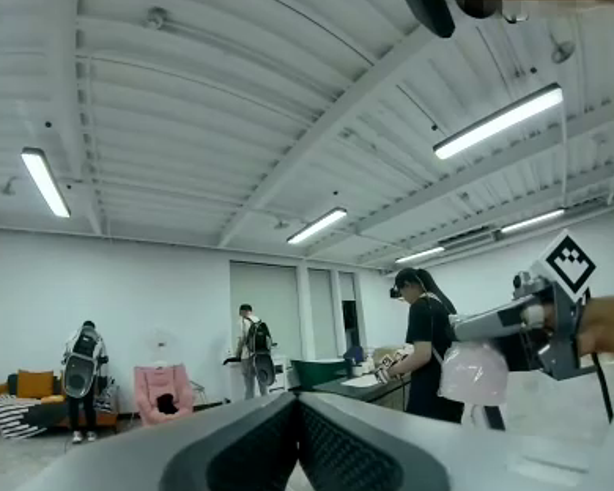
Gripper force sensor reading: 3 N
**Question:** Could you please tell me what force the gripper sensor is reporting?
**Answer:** The gripper force sensor is reporting 3 N.

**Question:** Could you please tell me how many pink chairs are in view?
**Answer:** One pink chair

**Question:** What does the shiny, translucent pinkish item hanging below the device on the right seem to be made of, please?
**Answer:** Thin plastic

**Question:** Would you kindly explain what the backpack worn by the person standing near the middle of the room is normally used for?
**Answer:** It is normally used for carrying belongings on one's back.

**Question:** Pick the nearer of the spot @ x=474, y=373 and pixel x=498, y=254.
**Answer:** The spot @ x=474, y=373.

